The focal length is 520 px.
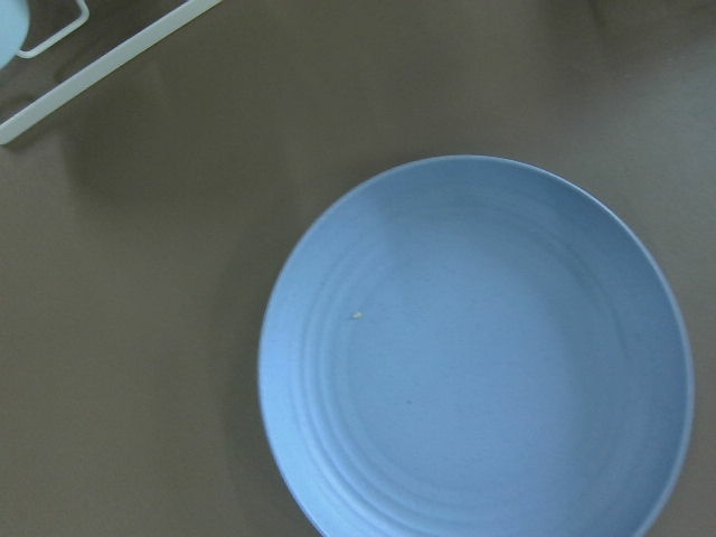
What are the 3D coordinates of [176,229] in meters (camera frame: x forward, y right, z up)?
(0.293, -0.103, 0.023)

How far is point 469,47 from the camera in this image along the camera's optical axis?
314 mm

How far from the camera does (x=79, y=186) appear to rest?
292 millimetres

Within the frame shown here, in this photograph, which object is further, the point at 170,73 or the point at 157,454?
the point at 170,73

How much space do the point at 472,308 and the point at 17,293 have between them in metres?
0.252

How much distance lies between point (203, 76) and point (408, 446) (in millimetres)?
241

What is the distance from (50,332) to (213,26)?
0.198 m

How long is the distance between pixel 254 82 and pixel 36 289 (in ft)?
0.552

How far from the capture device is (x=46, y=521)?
272 millimetres

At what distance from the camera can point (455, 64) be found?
0.313 meters

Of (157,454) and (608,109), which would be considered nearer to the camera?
(157,454)

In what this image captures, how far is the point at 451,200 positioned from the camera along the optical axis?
0.296 metres

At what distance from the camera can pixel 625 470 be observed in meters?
0.281

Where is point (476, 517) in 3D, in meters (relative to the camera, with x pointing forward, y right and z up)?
(0.280, 0.063, -0.132)

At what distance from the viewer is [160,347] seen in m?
0.285

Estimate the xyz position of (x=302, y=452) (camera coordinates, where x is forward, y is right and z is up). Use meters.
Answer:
(0.272, -0.029, -0.094)

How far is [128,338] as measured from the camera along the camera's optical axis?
0.285 meters

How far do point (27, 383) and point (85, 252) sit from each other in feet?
0.251

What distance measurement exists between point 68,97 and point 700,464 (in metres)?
0.418

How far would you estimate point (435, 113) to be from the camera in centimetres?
30.9
